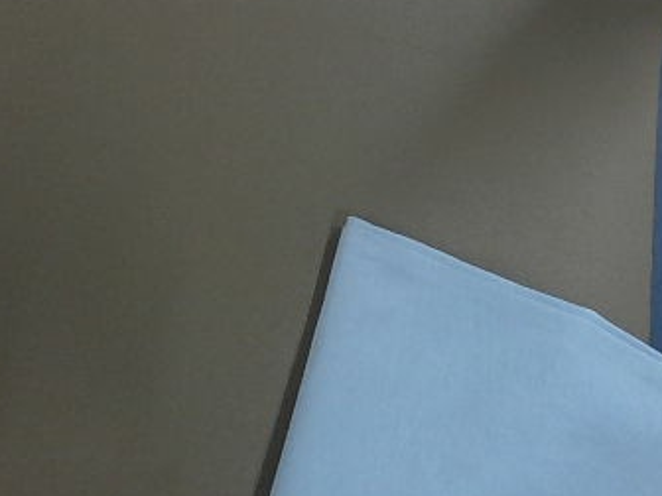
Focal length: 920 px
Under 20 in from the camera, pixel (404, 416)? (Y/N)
Y.

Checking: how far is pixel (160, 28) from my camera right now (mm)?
324 mm.

